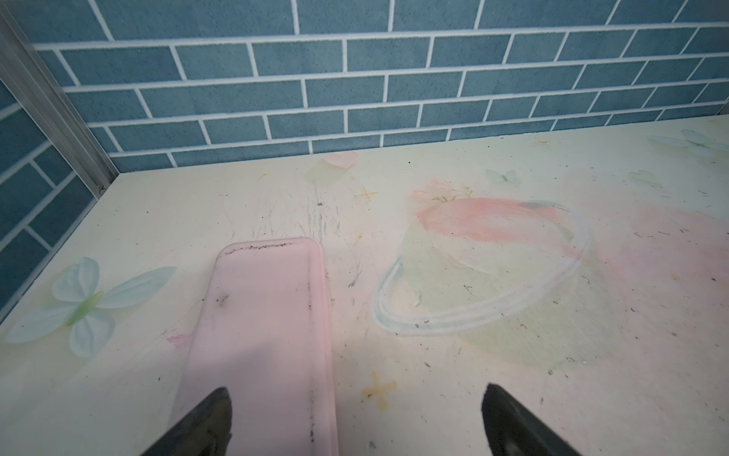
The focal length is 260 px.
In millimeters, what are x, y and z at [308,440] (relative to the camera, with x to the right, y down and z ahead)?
(-25, 97, 138)

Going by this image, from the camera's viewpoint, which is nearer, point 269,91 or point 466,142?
point 269,91

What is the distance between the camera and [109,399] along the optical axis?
170 millimetres

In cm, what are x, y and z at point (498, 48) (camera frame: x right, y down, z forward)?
(21.5, -27.9, 38.2)

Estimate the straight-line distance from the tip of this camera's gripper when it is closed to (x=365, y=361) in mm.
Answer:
96

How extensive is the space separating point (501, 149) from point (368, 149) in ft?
0.693

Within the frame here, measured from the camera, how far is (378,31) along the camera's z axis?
34.3cm

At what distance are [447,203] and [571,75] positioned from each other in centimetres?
35.2

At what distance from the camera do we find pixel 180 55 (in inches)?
12.63

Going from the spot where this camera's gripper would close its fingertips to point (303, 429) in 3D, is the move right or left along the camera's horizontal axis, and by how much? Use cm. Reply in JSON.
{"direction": "left", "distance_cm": 2.7}

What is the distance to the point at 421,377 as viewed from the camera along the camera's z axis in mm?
178

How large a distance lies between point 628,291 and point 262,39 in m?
0.470

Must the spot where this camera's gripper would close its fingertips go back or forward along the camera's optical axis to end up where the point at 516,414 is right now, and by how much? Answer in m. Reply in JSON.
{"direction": "back", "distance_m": 0.020}

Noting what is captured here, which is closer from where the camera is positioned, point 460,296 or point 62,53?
point 460,296

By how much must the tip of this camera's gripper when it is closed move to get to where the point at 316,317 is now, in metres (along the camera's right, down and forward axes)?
(-0.026, -0.005, 0.083)

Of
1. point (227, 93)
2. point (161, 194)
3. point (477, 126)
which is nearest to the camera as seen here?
point (161, 194)

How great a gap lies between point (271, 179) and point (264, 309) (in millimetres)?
217

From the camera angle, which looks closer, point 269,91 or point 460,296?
point 460,296

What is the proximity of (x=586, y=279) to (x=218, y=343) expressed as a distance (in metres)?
0.312

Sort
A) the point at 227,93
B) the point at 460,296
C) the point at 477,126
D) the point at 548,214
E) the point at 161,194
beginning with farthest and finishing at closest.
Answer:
the point at 477,126, the point at 227,93, the point at 161,194, the point at 548,214, the point at 460,296

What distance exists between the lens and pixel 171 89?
13.45 inches

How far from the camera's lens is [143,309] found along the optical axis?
0.217m

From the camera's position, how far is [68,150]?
335mm

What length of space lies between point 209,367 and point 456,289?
0.195 metres

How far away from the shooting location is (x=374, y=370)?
182mm

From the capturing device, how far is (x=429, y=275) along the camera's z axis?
23.8 centimetres

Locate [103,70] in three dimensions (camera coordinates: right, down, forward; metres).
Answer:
(-0.311, -0.205, 0.316)
